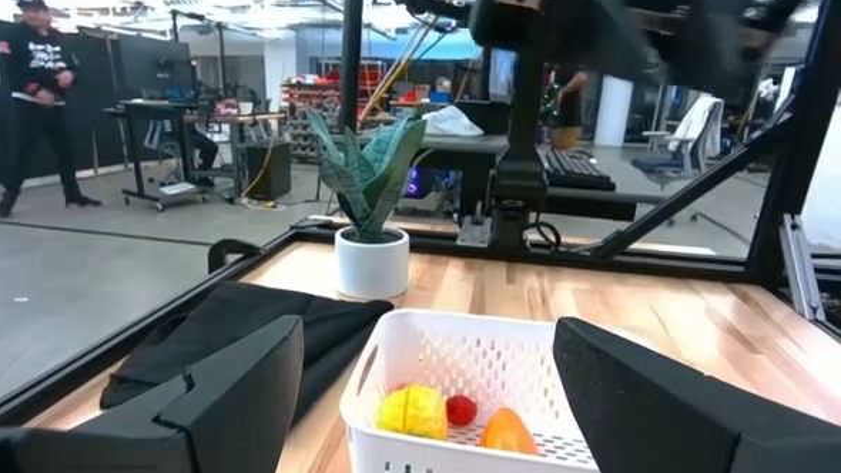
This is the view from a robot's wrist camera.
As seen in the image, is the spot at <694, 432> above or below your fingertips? below
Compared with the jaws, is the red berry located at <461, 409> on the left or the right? right
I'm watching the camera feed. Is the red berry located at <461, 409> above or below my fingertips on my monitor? below
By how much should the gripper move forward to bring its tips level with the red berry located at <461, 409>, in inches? about 9.1 inches
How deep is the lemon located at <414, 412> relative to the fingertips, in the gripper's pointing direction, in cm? about 17.8 centimeters
